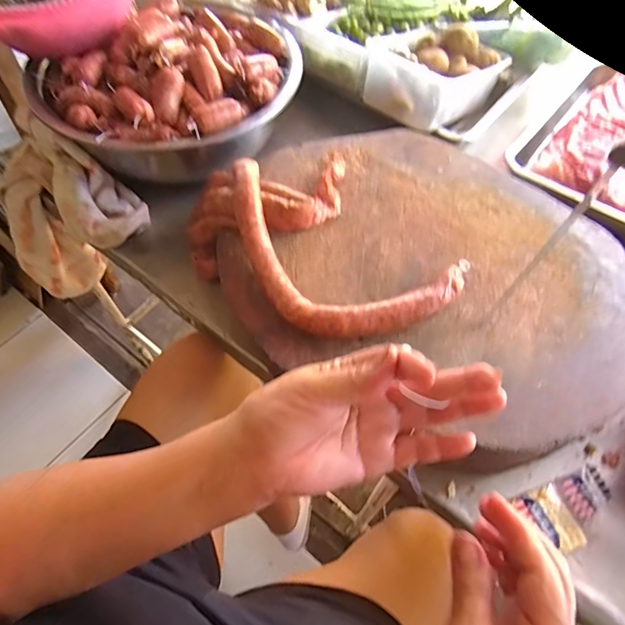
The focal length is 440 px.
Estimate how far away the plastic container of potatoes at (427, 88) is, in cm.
68.7
